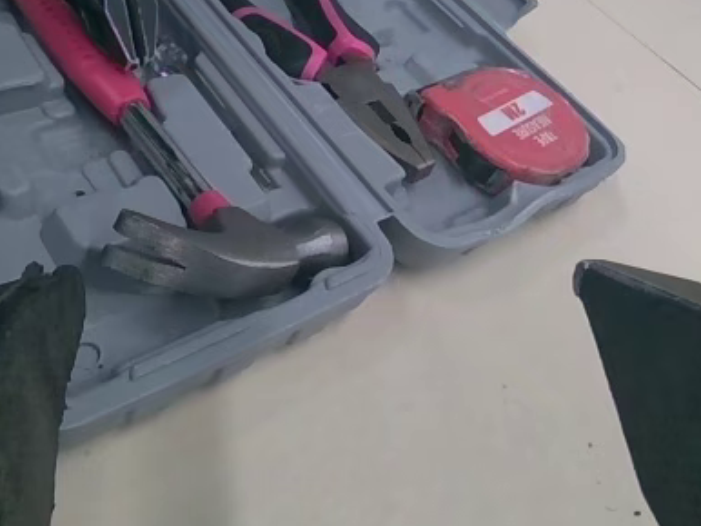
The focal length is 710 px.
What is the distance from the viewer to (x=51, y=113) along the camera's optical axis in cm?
21.9

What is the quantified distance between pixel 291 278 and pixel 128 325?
48 mm

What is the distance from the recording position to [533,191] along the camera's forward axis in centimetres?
26.3

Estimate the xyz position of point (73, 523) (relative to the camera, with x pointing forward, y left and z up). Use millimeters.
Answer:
(165, 64, -60)

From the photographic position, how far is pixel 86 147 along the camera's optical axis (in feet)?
0.716

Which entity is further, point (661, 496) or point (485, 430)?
point (485, 430)

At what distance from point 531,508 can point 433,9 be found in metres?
0.219

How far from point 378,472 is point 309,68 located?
14.8 cm

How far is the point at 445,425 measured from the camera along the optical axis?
21.5 centimetres

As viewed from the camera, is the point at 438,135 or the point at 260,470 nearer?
the point at 260,470

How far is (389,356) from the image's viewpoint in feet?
0.728

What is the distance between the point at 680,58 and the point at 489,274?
241 mm

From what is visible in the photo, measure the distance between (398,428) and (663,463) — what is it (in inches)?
4.99

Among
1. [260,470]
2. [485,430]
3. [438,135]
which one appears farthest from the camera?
[438,135]

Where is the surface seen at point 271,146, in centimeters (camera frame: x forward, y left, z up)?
(23.6, 2.6, 3.9)

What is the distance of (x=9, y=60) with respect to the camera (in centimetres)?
21.4

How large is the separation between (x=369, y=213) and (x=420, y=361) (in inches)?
1.92

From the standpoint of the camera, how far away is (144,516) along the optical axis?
171mm

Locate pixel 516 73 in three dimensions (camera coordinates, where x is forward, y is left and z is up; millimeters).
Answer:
(295, -68, 79)

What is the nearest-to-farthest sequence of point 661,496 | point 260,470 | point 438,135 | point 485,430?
1. point 661,496
2. point 260,470
3. point 485,430
4. point 438,135

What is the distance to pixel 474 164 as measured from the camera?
268mm

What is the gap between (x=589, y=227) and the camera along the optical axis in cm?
29.1

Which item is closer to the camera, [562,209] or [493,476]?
[493,476]
